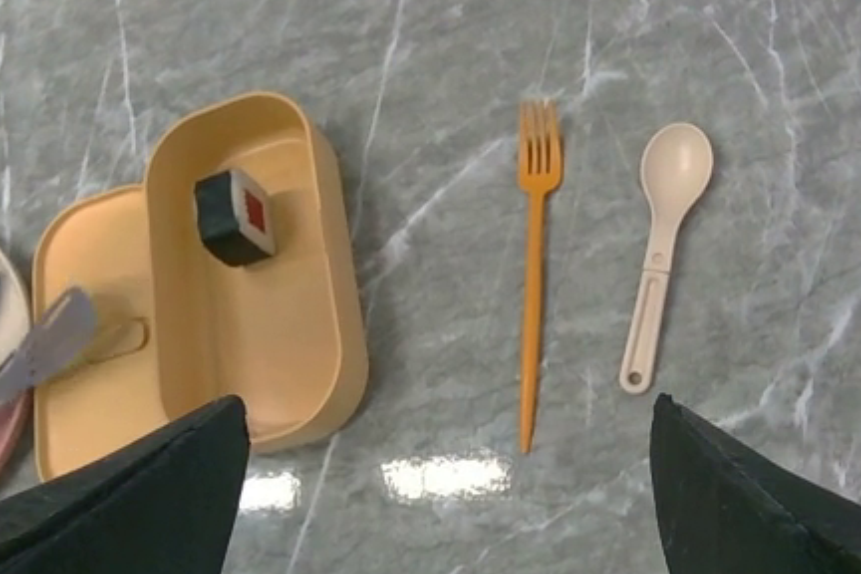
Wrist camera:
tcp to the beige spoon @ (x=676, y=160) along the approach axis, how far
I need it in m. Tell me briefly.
About 0.223 metres, forward only.

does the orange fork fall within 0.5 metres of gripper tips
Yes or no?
Yes

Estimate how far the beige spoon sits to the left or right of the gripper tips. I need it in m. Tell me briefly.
Close to 0.103 metres right.

